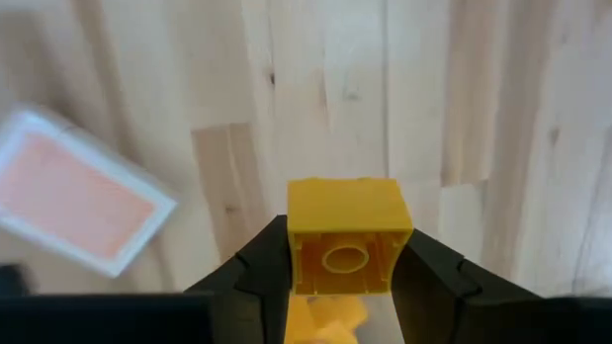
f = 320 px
**Give me the direct distance from point x=607, y=103 to point x=538, y=10.
A. 5.4cm
B. 10.8cm**
B

**Point x=538, y=10 — depth?
A. 11.8cm
B. 22.4cm**
B

**how far away is point x=535, y=216 from point x=90, y=122
A. 35.5cm
B. 24.9cm**
A

**Can you tell how far point x=607, y=103 is from the camera?
A. 12.9cm
B. 26.0cm**
B

**Find the distance between point x=25, y=97 and the camera.
A. 10.4cm
B. 18.3cm**
B

**How far off is point x=90, y=122 from whoever took this picture?
A. 19.3cm
B. 12.9cm
C. 5.7cm
D. 8.6cm**
A

**Distance to point x=464, y=184 exceeds distance to point x=291, y=233 by how much?
A. 11.1cm
B. 17.5cm
C. 7.0cm
D. 27.7cm**
B

**How far is point x=535, y=216 from me, looking through this camera?
A. 13.6cm
B. 28.4cm
C. 123.9cm
D. 59.3cm**
B

